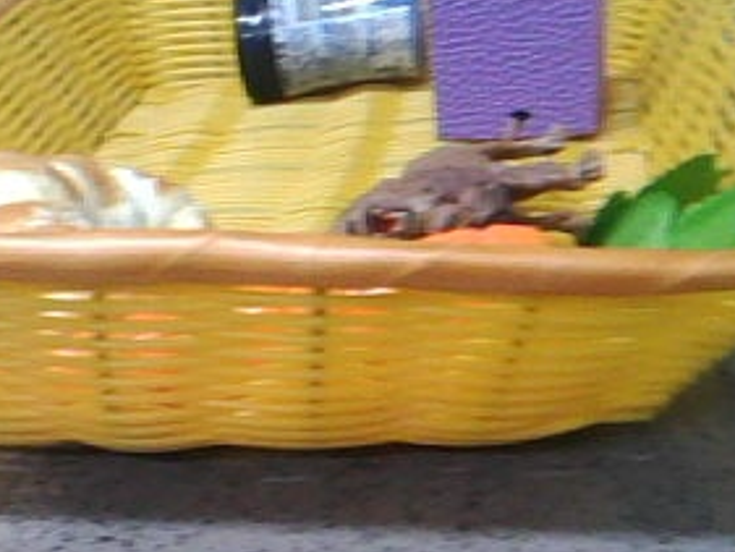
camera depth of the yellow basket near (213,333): 259 millimetres.
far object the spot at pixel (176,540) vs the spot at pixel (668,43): The spot at pixel (668,43).
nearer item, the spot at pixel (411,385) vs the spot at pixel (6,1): The spot at pixel (411,385).
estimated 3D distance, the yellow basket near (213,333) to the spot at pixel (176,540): 53 millimetres.
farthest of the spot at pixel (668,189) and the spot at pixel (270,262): The spot at pixel (668,189).
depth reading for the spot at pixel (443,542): 277 millimetres.
